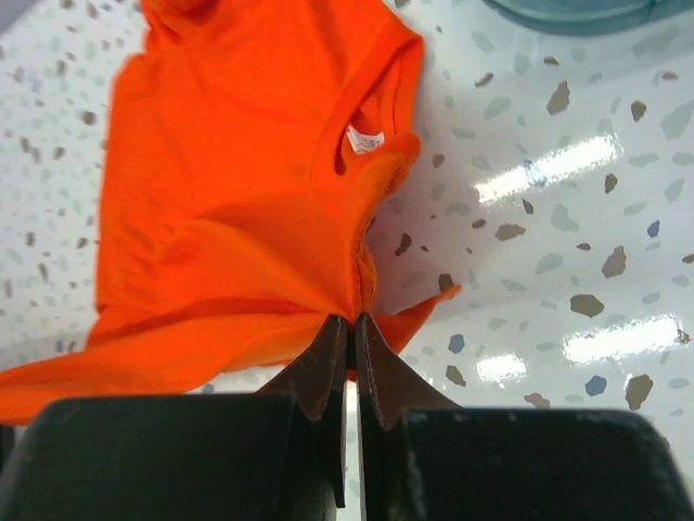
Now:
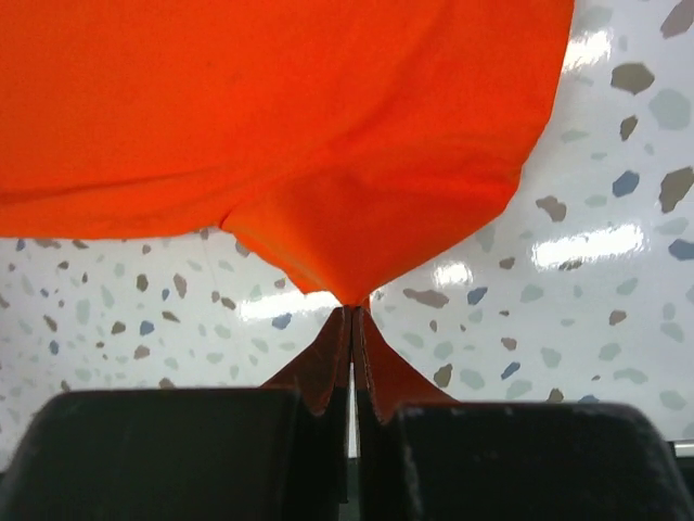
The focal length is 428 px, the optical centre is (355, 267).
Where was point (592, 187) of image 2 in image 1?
[568, 387]
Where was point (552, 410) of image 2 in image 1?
on the gripper
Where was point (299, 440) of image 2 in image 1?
on the gripper
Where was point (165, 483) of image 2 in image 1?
on the gripper
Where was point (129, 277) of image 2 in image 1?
hidden
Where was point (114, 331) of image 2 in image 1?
hidden
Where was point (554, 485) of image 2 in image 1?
on the gripper
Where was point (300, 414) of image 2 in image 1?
on the gripper
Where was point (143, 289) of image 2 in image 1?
hidden
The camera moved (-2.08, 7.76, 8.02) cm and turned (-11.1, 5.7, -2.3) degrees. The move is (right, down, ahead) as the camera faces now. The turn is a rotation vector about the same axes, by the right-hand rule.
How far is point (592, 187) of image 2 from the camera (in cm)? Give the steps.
In image 1: (568, 387)
Lens distortion: small
Corrected for the turn = (568, 387) rotated by (11.1, -5.7, 2.3) degrees = (508, 305)
Disparity in y = 305 - 187 = 118 px
Pixels from centre = 305 - 267 = 38 px
Depth = (focal length * move down - pixels from centre * move ahead) / disparity = (428 * 7.76 - 38 * 8.02) / 118 = (3321.28 - 304.76) / 118 = 3016.52 / 118 = 25.6 cm
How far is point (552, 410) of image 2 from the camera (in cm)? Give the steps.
In image 1: it moves with the camera, so can't triangulate
Estimated depth ≈ 3.3 cm
